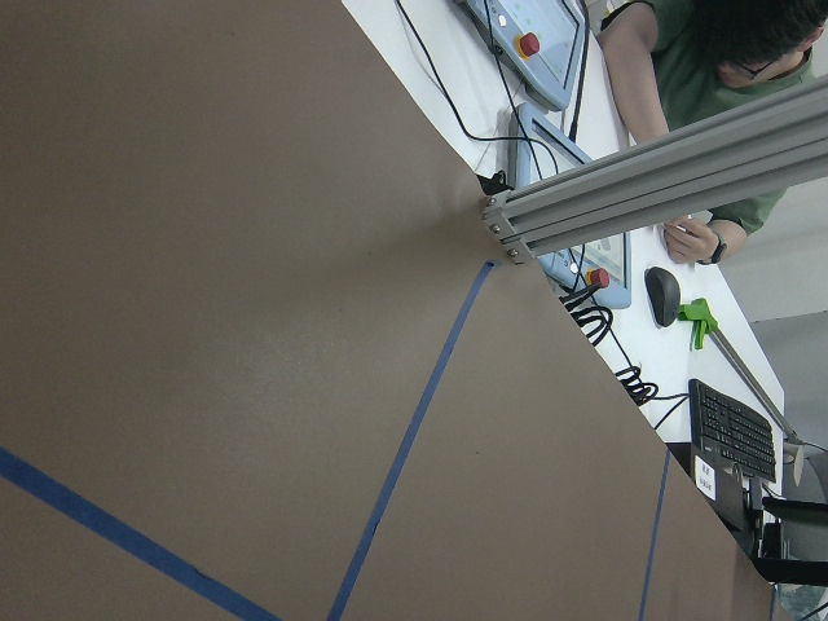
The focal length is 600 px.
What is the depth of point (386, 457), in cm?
43.0
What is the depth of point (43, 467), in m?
0.279
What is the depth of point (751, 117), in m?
0.406
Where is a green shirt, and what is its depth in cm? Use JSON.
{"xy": [694, 96], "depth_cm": 124.0}
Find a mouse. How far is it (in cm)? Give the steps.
Pixel: (663, 285)
Endpoints: (657, 267), (672, 322)
Span in pixels = √((672 - 657)² + (322 - 267)²) = 57 px
Real span ≈ 10.2 cm
Distance from the camera = focal length × real span / span in pixels = 600 × 10.2 / 57 = 107.4 cm
